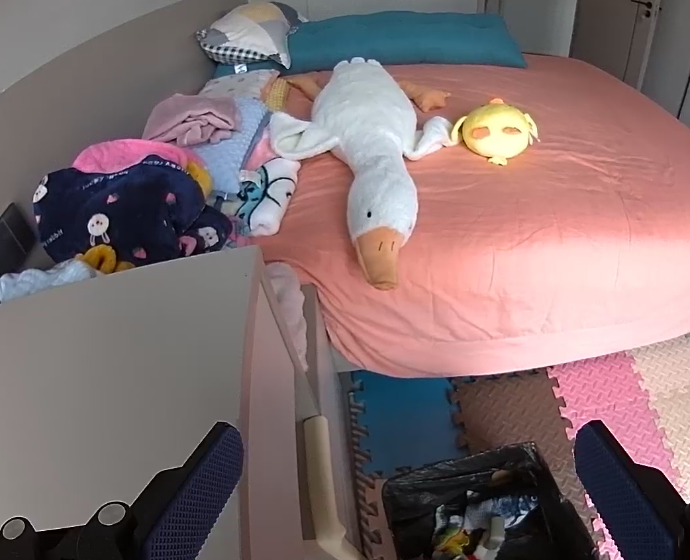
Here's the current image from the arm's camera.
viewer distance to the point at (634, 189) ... 857 millimetres
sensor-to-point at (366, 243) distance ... 722 millimetres
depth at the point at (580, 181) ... 893 millimetres
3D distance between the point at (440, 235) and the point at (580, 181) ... 453 millimetres
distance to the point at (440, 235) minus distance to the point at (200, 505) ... 698 millimetres
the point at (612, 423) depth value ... 867 millimetres
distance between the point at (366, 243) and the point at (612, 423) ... 815 millimetres
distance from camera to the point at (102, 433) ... 249 millimetres
